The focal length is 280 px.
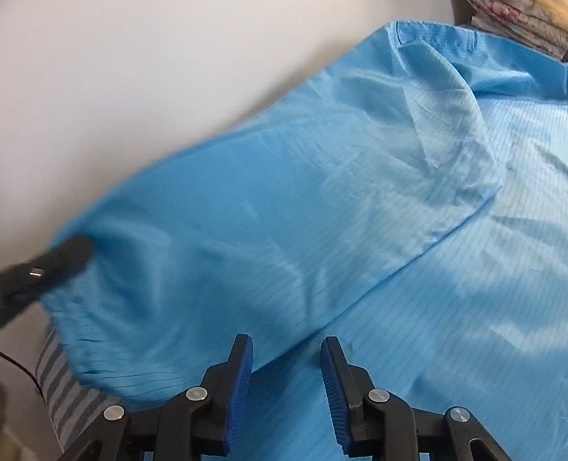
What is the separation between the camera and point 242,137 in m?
0.204

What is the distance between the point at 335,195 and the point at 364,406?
13.3 centimetres

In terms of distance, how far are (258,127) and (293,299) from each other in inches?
5.70

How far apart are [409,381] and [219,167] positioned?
0.174 m

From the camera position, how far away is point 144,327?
0.449 ft

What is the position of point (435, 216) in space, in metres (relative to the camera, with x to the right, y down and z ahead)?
(0.093, -0.011, 0.153)

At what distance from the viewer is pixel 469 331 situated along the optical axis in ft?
0.360

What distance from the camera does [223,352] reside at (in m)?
0.126

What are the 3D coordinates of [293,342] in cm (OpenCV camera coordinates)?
(0.4, 5.1, 12.0)

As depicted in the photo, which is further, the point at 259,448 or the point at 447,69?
the point at 447,69

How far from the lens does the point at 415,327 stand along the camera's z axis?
0.119m

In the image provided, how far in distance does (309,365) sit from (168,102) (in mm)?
294

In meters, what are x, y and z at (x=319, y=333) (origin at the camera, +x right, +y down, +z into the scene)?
(0.017, 0.048, 0.124)

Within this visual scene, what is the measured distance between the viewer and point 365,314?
12.7 centimetres

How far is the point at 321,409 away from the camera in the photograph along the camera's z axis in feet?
0.329

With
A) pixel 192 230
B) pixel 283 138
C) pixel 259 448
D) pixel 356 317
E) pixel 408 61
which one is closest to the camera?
pixel 259 448

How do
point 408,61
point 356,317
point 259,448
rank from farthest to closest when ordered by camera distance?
point 408,61, point 356,317, point 259,448

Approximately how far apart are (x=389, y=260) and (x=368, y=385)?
0.253 feet

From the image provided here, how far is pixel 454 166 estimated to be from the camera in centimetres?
17.8

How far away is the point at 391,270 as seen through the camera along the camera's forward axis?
0.136 m

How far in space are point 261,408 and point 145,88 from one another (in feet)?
0.992

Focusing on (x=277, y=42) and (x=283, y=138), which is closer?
(x=283, y=138)

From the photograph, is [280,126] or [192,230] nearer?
[192,230]
